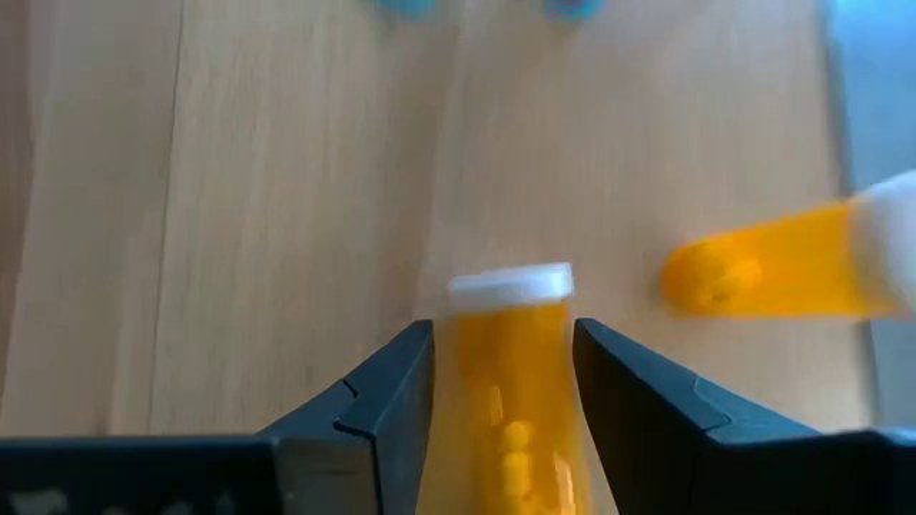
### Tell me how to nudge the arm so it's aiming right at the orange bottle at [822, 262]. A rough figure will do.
right: 6 centimetres and up: 2 centimetres

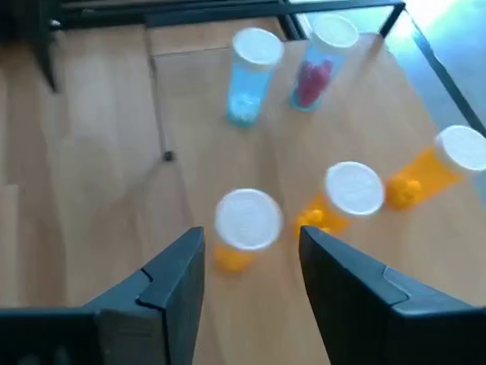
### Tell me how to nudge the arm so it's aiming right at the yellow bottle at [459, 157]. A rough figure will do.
right: 10 centimetres and up: 1 centimetre

